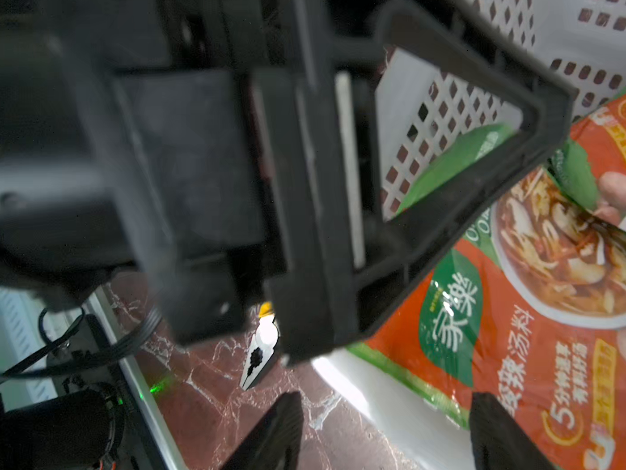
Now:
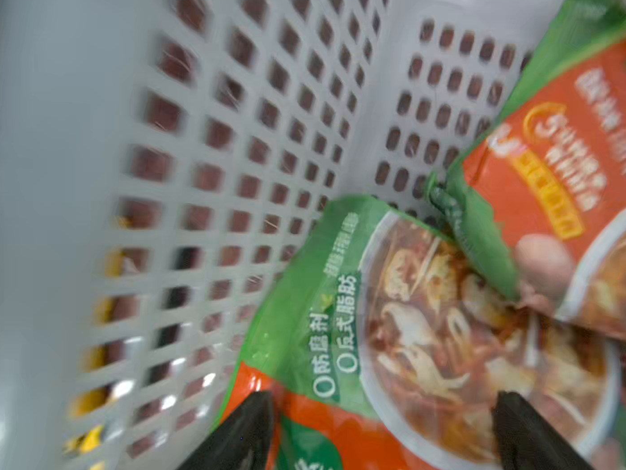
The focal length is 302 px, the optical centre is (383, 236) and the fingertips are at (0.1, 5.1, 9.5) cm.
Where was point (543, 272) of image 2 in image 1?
[617, 194]
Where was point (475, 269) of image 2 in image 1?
[561, 199]
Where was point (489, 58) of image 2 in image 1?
[601, 82]
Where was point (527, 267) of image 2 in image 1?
[606, 189]
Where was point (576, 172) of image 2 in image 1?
out of view
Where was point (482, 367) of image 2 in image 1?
[566, 261]
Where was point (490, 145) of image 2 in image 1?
[592, 118]
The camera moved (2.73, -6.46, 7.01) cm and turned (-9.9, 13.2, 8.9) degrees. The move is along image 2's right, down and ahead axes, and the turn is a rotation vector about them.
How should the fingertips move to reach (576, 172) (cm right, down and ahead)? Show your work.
In image 1: out of view, so can't triangulate
Depth by eye ≈ 10.6 cm
Right of the camera = (x - centre x) · depth / focal length = (576 - 383) · 10.6 / 302 = 6.8 cm
Down from the camera = (y - centre y) · depth / focal length = (172 - 236) · 10.6 / 302 = -2.2 cm
From the fingertips = (right, down, depth) - fingertips = (6.8, -2.2, 10.6) - (0.1, 5.1, 9.5) = (6.7, -7.3, 1.1) cm
Is that point where the fingertips would close? no
